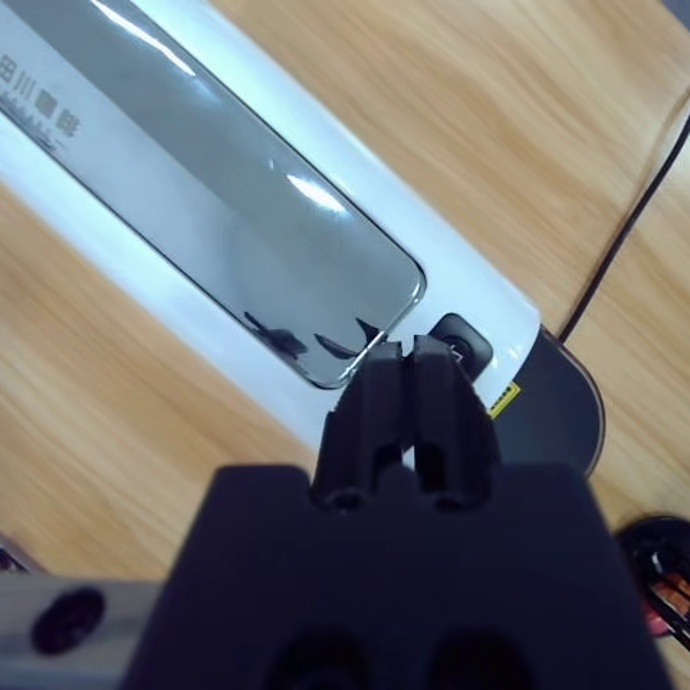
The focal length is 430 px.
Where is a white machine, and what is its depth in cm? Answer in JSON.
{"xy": [137, 121], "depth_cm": 12.3}
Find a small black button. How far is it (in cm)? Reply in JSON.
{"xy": [473, 351], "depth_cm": 13.2}
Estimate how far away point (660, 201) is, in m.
0.352
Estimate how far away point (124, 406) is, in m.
0.340
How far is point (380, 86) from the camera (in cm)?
33.6
